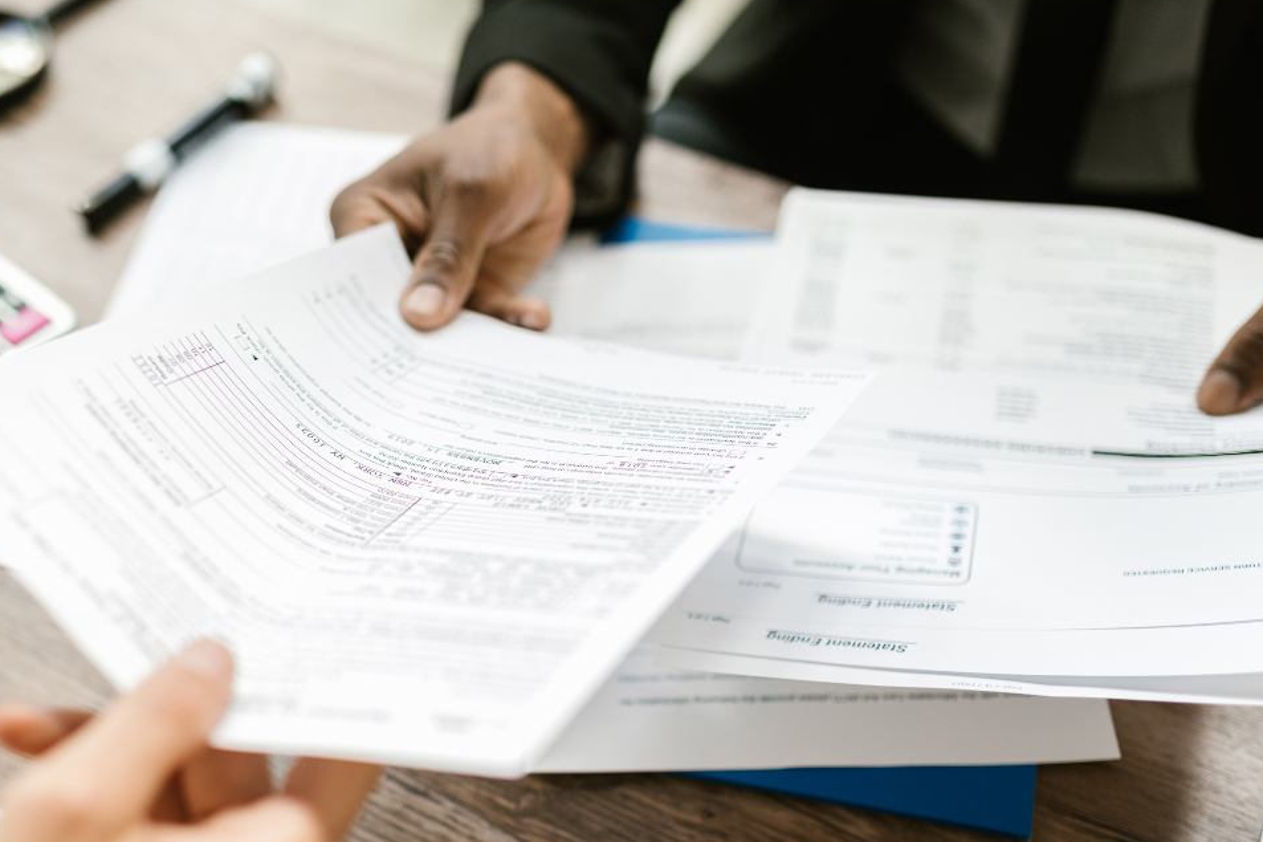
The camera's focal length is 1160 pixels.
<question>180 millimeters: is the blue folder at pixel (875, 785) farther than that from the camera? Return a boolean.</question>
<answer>True</answer>
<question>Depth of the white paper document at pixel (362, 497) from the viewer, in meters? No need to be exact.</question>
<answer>0.34 meters</answer>
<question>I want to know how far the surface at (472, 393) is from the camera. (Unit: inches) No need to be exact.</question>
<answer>15 inches</answer>
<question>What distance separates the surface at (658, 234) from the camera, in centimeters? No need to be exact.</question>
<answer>54 centimeters</answer>
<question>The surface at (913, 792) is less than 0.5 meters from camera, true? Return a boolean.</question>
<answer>True</answer>
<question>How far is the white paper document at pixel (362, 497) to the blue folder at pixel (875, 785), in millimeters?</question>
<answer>193 millimeters</answer>
